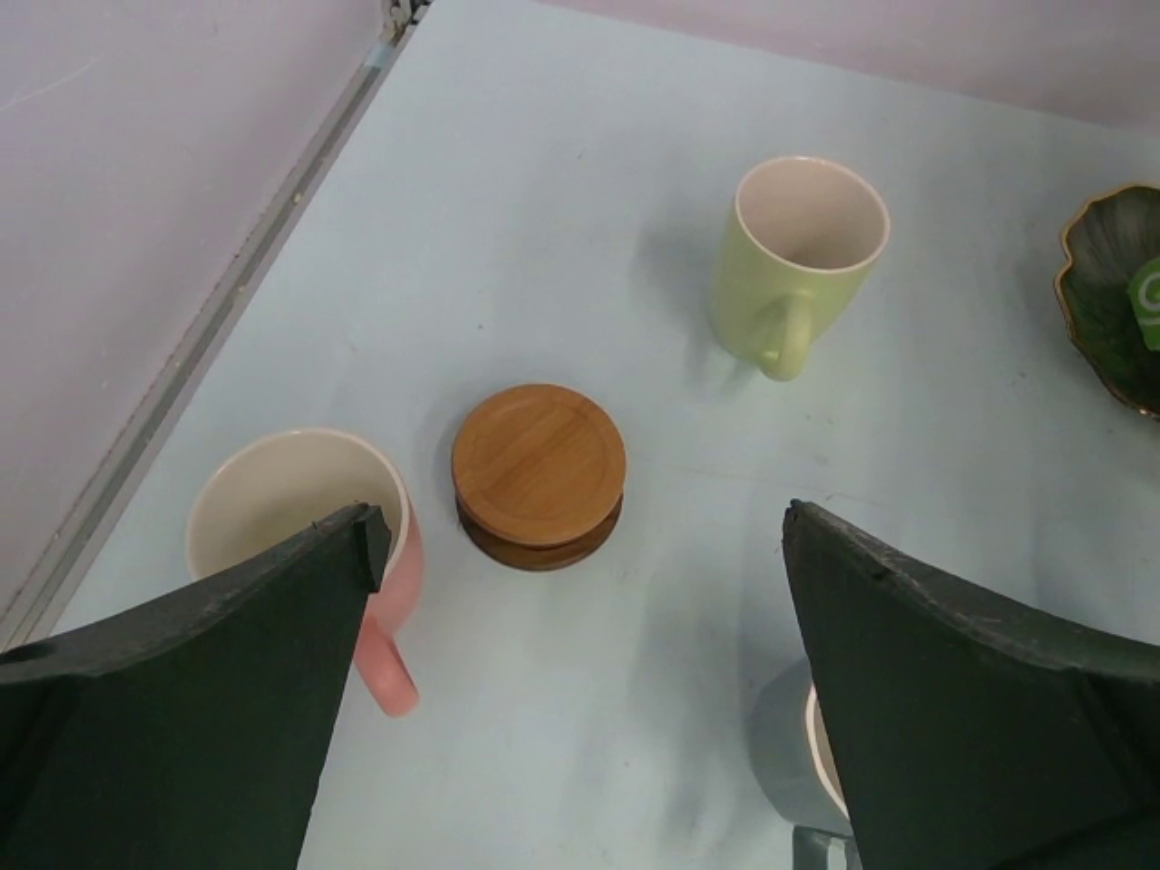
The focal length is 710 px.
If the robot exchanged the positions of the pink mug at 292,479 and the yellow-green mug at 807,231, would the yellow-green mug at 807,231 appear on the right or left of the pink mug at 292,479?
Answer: Left
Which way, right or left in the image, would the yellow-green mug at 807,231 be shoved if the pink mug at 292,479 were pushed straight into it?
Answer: Right
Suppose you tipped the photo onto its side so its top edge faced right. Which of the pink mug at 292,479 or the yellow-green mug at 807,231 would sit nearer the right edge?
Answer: The yellow-green mug
